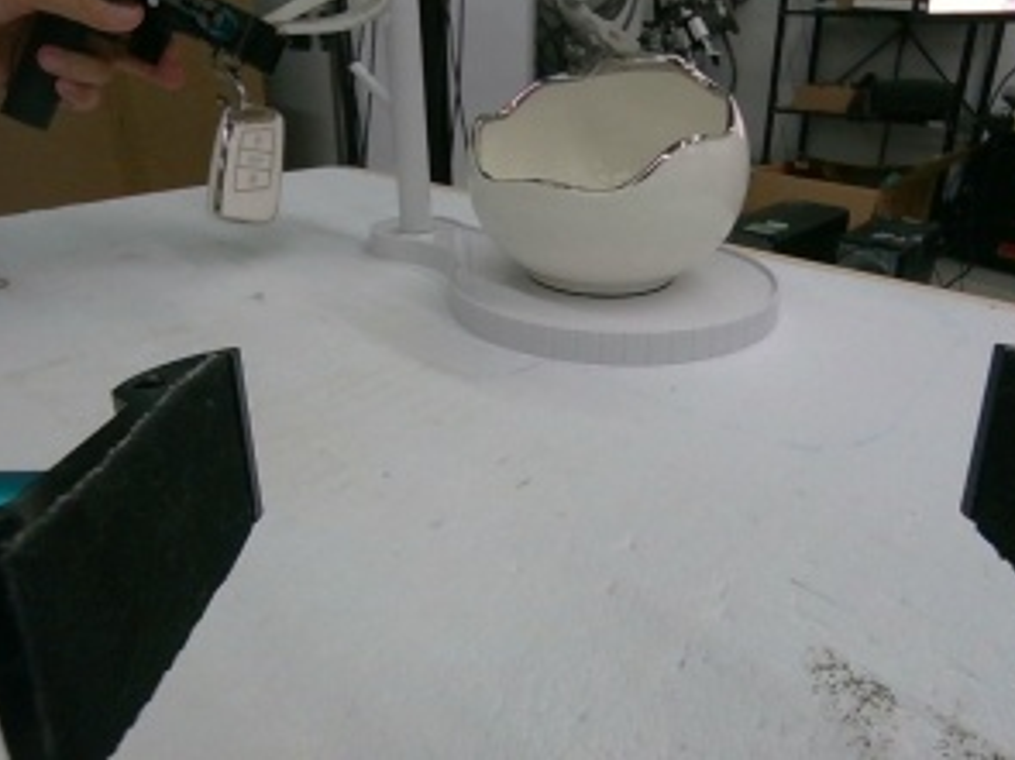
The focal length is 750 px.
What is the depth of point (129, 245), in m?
0.48
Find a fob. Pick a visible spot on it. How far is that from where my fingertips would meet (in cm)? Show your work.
Where the fingertips would meet: at (588, 390), depth ≈ 11.2 cm
Fob: at (242, 183), depth ≈ 40.2 cm
Ahead = object depth − fingertip depth = 40.2 − 11.2 = 29.0 cm
Right of the fingertips ≈ -16.3 cm
Down from the fingertips ≈ -9.4 cm
Distance = √(ahead² + right² + down²) = √(29.0² + (-16.3)² + (-9.4)²) = 34.6 cm
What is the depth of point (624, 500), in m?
0.23
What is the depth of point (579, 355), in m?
0.32
